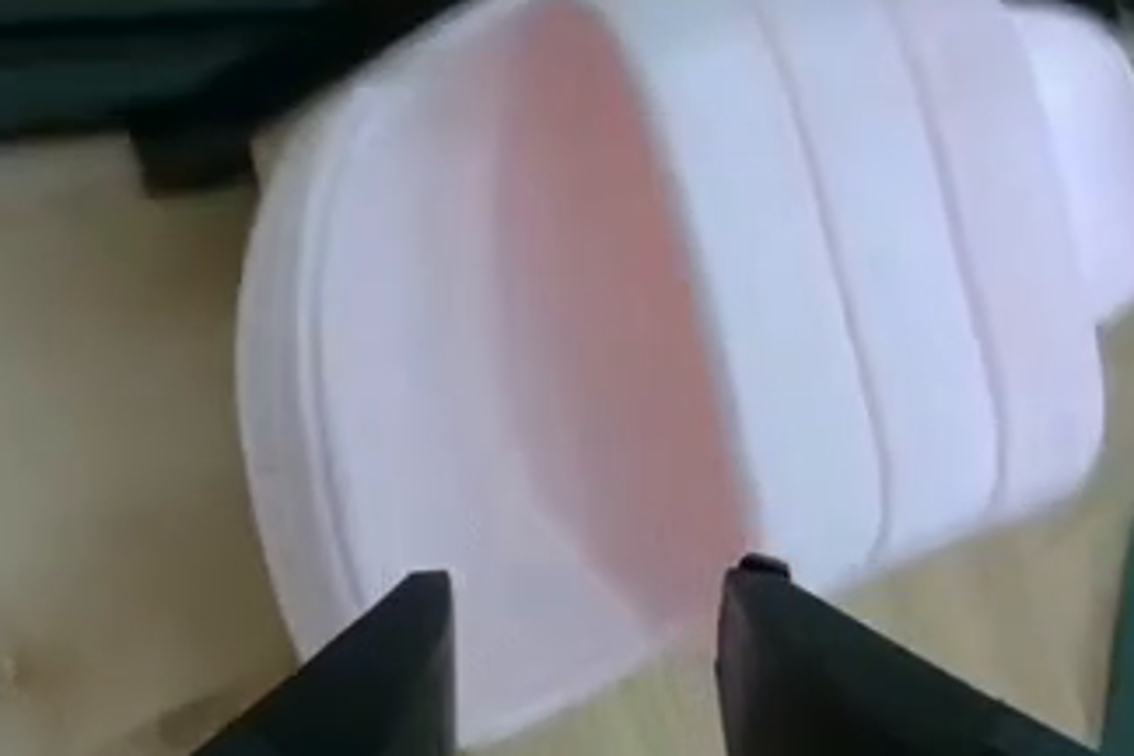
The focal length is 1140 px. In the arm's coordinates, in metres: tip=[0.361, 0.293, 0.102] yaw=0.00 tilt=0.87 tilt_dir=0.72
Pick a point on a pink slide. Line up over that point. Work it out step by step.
Pink slide: at (712, 236)
Spot straight below the gripper: (130, 622)
Error right in the picture ≈ 0.032 m
Error up in the picture ≈ 0.047 m
Picture right, in the arm's axes = (cos(yaw), sin(yaw)) = (cos(0.00), sin(0.00)) = (1.000, 0.000)
Picture up, in the arm's axes = (-sin(yaw), cos(yaw)) = (0.000, 1.000)
Move = error right × picture right + error up × picture up = 0.032 × (1.000, 0.000) + 0.047 × (0.000, 1.000) = (0.032, 0.047) m
New position = tip + move = (0.361, 0.293) + (0.032, 0.047) = (0.393, 0.340) m
Distance to move = √(0.032² + 0.047²) = 0.057 m
Lined up already (within 0.02 m)? 0.057 ≥ 0.02, so no
